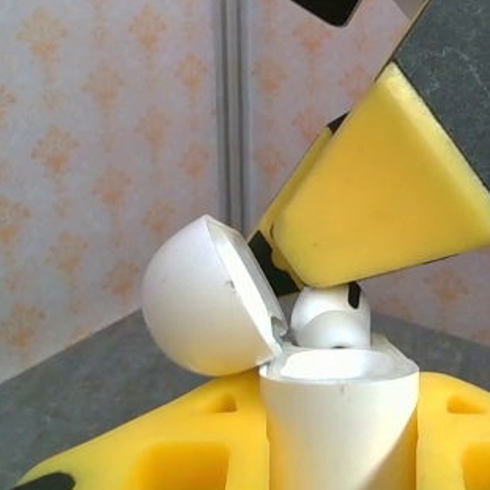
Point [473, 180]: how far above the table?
It's 37.1 cm up.
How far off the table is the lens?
It's 40.2 cm up.
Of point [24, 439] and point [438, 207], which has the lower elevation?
Point [24, 439] is lower.
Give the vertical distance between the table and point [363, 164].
It's 37.2 cm up.
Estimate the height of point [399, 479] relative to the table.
It's 34.7 cm up.
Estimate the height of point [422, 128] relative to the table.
Its height is 37.9 cm.
